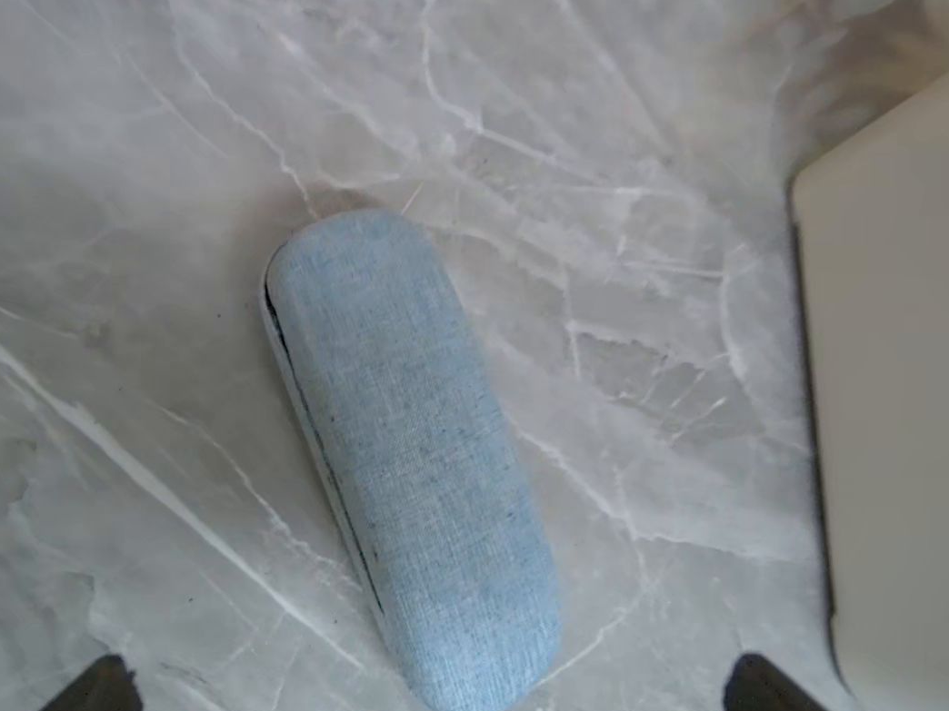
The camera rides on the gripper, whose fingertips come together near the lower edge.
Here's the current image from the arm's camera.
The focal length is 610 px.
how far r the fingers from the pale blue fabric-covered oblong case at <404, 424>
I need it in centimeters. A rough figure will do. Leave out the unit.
10
